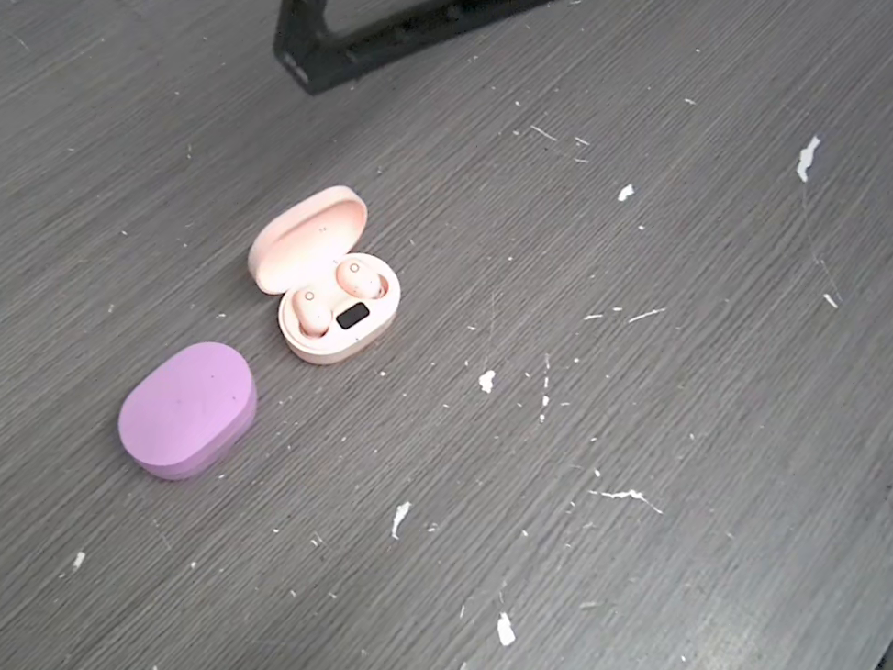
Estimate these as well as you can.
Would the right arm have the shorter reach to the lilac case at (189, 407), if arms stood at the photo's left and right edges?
no
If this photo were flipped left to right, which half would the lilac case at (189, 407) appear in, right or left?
right
